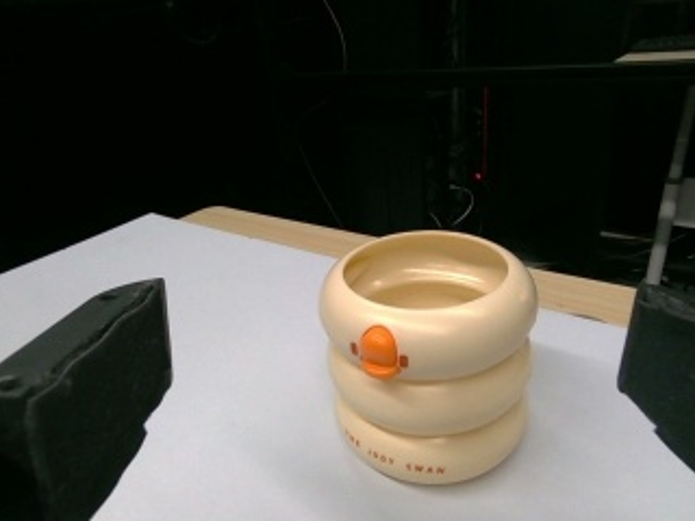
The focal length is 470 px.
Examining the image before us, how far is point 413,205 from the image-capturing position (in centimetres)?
146.1

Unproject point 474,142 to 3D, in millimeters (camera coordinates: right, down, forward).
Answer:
(459, -428, 1705)

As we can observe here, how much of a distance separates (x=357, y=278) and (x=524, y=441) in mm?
122

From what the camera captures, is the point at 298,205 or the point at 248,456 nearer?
the point at 248,456

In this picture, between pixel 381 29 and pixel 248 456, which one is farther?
pixel 381 29

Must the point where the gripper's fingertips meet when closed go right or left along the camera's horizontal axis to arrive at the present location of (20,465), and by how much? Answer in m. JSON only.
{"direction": "left", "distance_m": 0.046}

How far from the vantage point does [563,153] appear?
139.5cm

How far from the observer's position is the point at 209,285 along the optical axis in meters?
0.446

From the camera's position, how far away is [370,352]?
0.191m

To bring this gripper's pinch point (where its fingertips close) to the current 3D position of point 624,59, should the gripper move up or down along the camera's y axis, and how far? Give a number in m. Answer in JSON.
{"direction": "up", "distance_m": 0.425}

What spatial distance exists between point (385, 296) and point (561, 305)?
0.196m

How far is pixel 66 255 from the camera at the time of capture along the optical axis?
1.826 ft

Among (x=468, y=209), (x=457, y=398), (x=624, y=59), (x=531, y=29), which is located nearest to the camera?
(x=457, y=398)

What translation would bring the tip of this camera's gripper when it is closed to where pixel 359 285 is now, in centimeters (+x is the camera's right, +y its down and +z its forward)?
(-0.2, 0.7, 14.7)

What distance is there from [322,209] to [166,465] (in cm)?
134.4

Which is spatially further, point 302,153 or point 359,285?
point 302,153

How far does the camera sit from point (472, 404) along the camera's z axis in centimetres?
20.2

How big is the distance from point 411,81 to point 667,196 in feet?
2.656

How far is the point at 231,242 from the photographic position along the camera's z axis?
1.756ft

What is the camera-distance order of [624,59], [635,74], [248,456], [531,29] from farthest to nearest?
[531,29] → [624,59] → [635,74] → [248,456]

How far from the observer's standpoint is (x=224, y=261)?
49.1 centimetres

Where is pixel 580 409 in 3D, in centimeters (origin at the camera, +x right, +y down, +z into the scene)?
(13.0, 8.3, 26.2)

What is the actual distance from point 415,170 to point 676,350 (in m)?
1.383

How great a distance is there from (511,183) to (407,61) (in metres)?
0.665

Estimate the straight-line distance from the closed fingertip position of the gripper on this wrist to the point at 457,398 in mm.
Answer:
109

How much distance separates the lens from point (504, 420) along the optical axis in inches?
8.66

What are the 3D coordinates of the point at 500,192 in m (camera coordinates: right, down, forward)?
(0.558, -0.250, 1.721)
